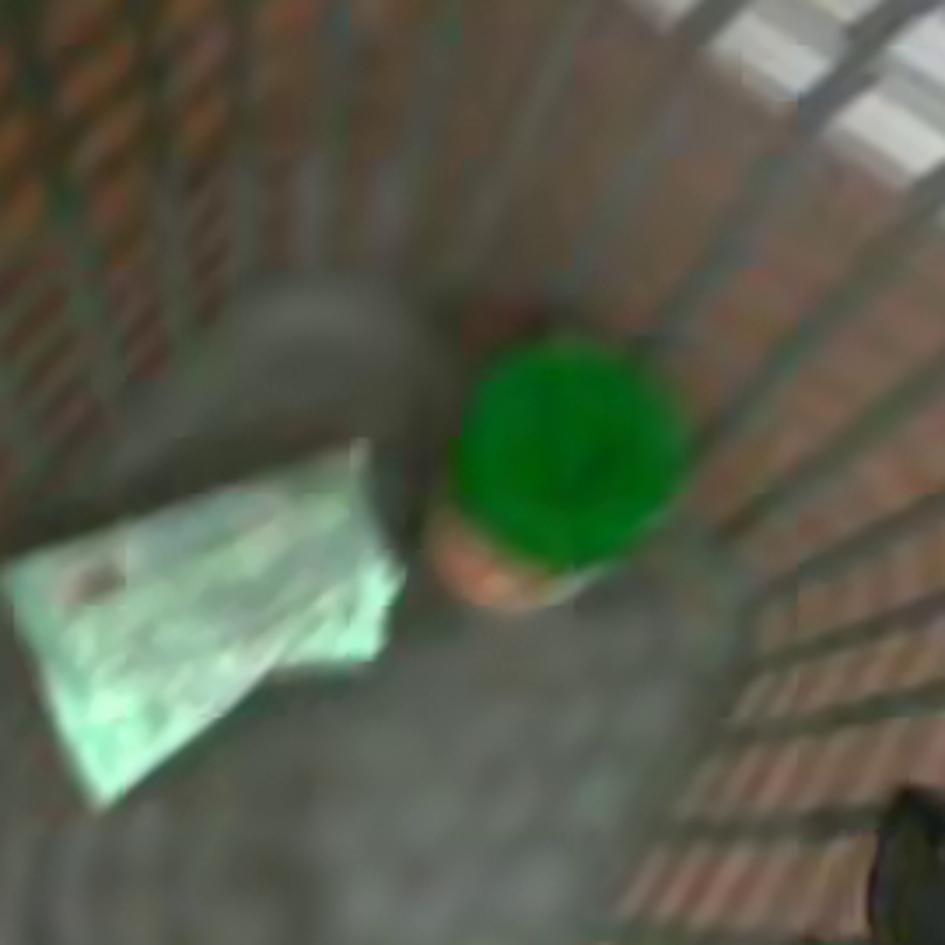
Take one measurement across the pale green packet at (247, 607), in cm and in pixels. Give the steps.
Actual span ≈ 12.2 cm
Edges: (39, 691), (390, 551)
Span in the image = √((390 - 39)² + (691 - 551)²) = 378 px
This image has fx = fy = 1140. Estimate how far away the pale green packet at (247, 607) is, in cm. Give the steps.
Depth = focal length · actual span / span in the image = 1140 · 12.2 / 378 = 36.8 cm
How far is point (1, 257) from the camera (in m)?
0.286
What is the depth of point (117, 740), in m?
0.362
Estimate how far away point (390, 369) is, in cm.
44.1
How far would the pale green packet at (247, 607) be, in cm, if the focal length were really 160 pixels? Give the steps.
Depth = focal length · actual span / span in the image = 160 · 12.2 / 378 = 5.2 cm
